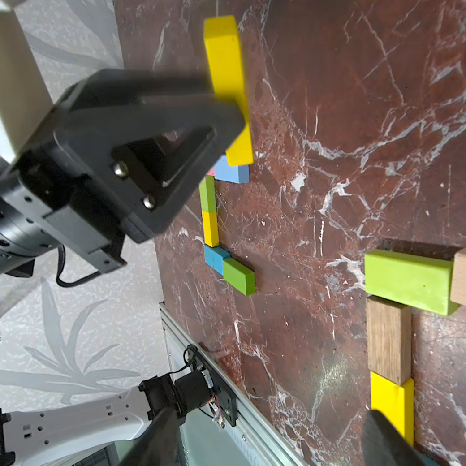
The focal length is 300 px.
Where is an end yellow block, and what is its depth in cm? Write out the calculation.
Location: (390, 396)
Edge pixels: (371, 408), (413, 408)
Apparent span = 413 - 371 = 42 px
Physical span ≈ 3.4 cm
Depth = focal length × physical span / apparent span = 300 × 3.4 / 42 = 24.3 cm
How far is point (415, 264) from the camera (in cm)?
19.8
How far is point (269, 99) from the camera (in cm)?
30.0
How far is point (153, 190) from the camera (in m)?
0.162
